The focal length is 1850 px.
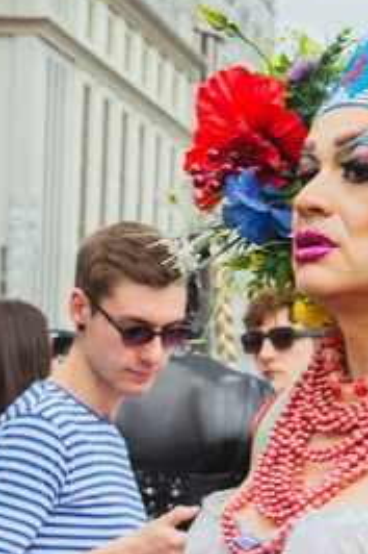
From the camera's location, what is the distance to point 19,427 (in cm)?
374

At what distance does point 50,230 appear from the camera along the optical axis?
61.0 m

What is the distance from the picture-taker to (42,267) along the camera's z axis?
198 ft

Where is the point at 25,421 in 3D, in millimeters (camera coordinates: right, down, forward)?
(-320, 292, 3751)

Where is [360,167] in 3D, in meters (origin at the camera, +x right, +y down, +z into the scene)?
(0.23, -0.14, 2.47)

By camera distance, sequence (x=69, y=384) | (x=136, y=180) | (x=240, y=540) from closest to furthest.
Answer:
(x=240, y=540)
(x=69, y=384)
(x=136, y=180)

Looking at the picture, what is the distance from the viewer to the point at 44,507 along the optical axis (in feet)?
12.1

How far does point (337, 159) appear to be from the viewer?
2.51 metres

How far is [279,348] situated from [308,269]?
15.6 feet

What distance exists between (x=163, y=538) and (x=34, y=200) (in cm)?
5630

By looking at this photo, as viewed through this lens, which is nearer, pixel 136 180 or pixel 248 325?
pixel 248 325

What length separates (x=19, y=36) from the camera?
195 feet

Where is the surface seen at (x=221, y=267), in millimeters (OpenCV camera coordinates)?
(59, -15, 2946)

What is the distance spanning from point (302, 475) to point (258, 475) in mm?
72

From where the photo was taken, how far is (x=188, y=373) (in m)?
5.78

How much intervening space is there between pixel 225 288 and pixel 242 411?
2.83 meters

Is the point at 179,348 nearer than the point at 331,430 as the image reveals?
No

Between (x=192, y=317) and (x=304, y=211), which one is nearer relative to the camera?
(x=304, y=211)

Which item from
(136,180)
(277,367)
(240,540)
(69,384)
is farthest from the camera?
(136,180)

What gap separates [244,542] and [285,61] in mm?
846

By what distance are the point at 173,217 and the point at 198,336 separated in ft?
3.09

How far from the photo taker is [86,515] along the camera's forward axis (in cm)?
379

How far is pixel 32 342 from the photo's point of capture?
4537 mm
